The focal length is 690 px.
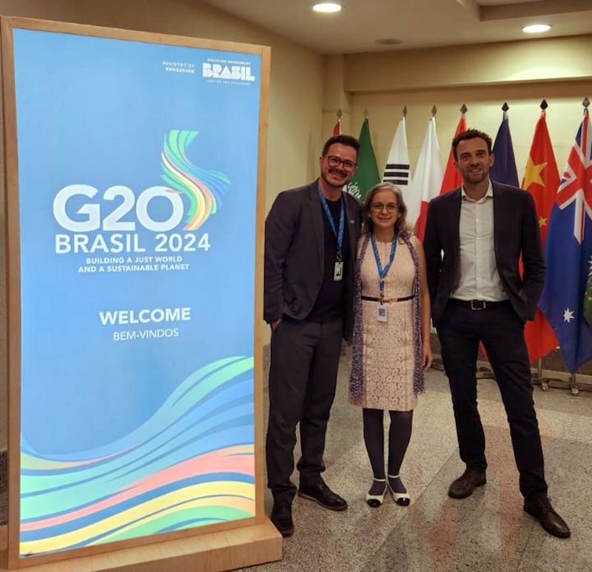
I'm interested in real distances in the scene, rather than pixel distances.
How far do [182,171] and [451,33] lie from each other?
3.14 meters

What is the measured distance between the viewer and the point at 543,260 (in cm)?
285

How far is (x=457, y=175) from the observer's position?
496cm

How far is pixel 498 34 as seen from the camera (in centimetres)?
471

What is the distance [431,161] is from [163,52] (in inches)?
127

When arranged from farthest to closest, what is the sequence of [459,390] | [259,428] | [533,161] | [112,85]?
[533,161] → [459,390] → [259,428] → [112,85]

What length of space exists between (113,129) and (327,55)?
145 inches

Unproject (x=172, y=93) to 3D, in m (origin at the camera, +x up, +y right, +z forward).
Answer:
(0.61, -0.39, 2.19)

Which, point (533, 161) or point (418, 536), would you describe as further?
point (533, 161)

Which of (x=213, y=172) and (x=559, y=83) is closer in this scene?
(x=213, y=172)

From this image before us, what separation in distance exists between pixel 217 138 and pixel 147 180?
27cm

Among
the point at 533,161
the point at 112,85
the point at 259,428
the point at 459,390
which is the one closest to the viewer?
the point at 112,85

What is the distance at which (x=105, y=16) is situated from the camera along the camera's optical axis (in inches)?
135

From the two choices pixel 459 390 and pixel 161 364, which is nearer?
pixel 161 364

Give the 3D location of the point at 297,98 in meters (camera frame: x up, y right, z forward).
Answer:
(1.40, 0.01, 5.16)

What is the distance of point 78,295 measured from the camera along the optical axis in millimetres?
2164

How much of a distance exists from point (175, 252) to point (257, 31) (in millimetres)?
2746

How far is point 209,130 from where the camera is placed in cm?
226

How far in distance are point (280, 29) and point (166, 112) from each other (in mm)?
2687

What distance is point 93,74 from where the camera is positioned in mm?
2074

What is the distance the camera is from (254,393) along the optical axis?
2.49 meters

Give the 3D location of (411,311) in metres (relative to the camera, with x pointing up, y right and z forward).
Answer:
(-0.10, 0.47, 2.79)

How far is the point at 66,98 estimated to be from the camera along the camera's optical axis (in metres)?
2.05
